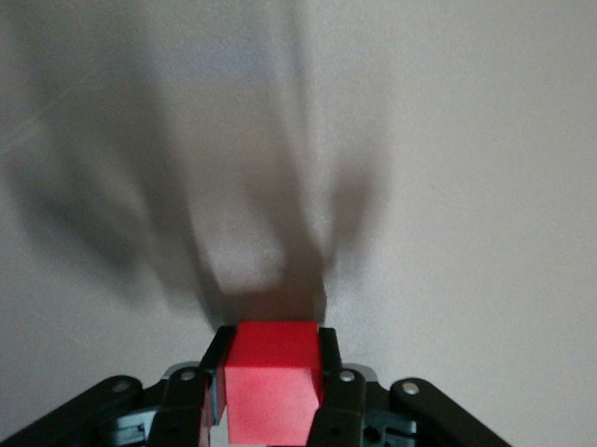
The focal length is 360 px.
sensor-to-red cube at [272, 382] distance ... 12.6 centimeters
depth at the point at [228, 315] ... 15.7 centimeters
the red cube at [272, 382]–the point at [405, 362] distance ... 8.3 centimeters
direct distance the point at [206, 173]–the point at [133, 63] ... 4.0 centimeters
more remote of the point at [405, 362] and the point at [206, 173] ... The point at [405, 362]
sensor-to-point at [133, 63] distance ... 10.9 centimeters
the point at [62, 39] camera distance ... 10.5 centimeters
